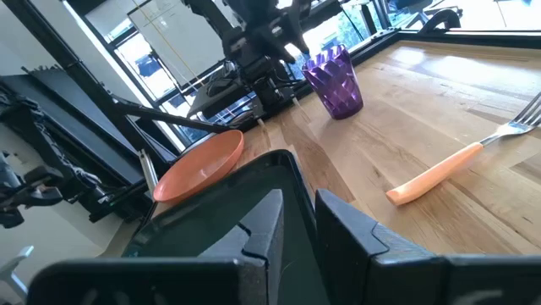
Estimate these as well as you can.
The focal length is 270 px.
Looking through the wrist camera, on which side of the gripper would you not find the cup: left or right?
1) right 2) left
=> 2
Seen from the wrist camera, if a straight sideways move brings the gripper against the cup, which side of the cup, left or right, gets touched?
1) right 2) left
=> 2
